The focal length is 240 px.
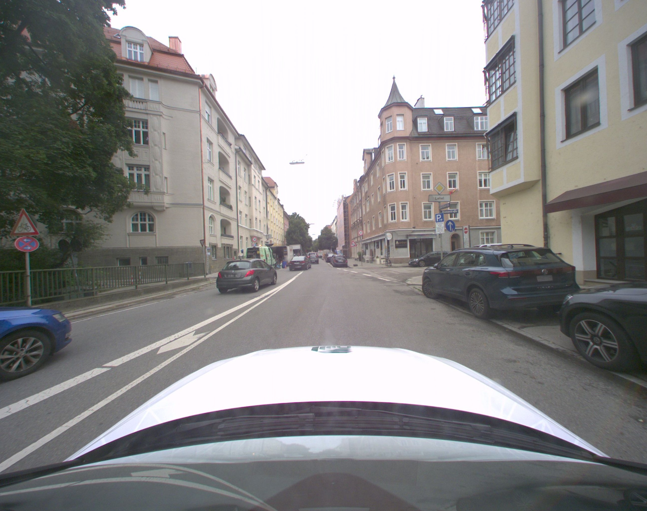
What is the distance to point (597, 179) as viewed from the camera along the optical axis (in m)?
7.71

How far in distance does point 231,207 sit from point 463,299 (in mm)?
29180

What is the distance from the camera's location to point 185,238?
22451 millimetres

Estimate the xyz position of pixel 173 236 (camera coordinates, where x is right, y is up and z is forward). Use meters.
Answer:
(-14.14, 1.55, 22.12)

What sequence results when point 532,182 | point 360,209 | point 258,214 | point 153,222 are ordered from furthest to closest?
point 360,209
point 258,214
point 153,222
point 532,182

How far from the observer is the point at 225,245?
28122 mm

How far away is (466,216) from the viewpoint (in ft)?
90.6

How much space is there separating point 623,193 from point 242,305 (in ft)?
36.3

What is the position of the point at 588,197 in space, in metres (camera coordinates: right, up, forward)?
(7.78, 1.67, 7.23)

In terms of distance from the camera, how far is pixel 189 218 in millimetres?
22589

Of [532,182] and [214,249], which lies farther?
[214,249]

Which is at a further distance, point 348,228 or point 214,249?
point 348,228

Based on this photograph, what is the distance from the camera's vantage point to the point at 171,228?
2206 centimetres

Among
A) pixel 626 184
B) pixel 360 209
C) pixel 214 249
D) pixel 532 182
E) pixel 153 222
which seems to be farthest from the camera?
pixel 360 209

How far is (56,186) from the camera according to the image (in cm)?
872

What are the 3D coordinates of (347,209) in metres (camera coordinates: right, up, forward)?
(5.40, 12.00, 65.76)

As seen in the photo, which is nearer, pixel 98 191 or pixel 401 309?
pixel 401 309

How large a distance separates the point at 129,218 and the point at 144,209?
145 cm

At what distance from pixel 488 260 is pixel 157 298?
11983 mm

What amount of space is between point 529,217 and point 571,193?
7.10ft

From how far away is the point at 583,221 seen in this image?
823 centimetres

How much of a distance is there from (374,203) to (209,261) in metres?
23.4

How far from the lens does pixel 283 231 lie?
7601cm
